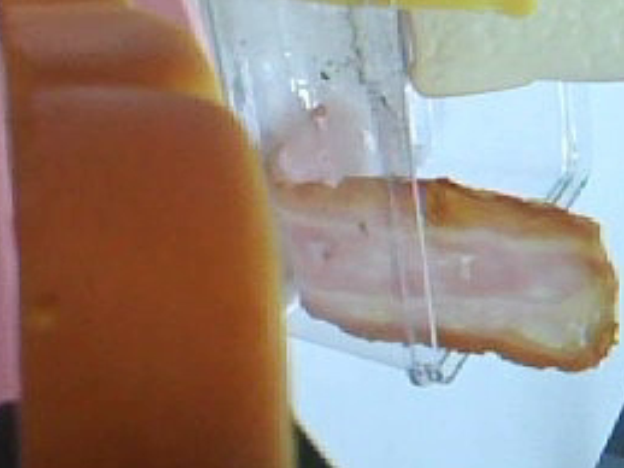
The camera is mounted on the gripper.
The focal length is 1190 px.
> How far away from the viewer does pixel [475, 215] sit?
It's roughly 27.7 cm from the lens.
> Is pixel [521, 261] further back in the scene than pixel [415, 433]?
No.
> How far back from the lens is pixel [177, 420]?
The camera is 8.0 cm from pixel [177, 420].
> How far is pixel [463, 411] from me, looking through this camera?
Somewhere near 47.5 cm.
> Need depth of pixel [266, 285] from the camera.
8.5 cm from the camera.
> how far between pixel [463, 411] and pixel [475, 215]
About 21.2 cm, straight-line.
